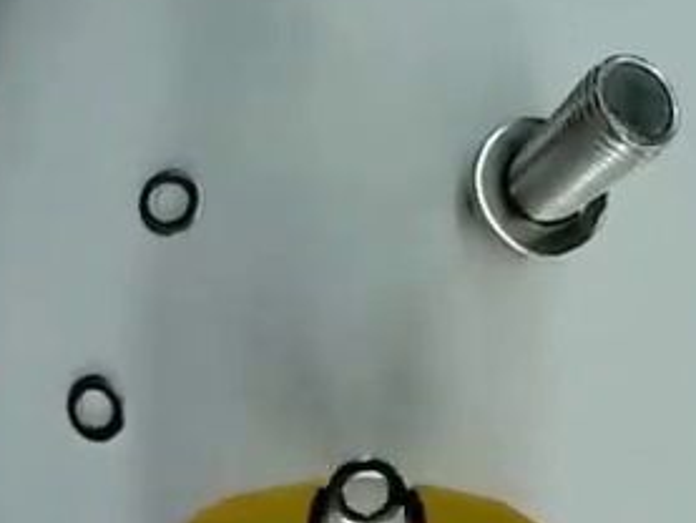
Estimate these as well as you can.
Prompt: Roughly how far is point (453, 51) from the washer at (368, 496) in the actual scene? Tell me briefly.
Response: Straight-line distance, point (453, 51) to the washer at (368, 496): 12.8 cm.

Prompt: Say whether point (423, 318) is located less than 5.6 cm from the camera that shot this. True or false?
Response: false

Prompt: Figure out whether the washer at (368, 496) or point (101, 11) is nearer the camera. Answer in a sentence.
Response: Between point (101, 11) and the washer at (368, 496), the lens is nearest to the washer at (368, 496).

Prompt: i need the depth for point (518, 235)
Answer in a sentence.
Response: The image puts point (518, 235) at a depth of 12.5 cm.

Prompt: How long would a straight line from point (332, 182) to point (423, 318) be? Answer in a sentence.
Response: The real-world distance between point (332, 182) and point (423, 318) is approximately 4.4 cm.

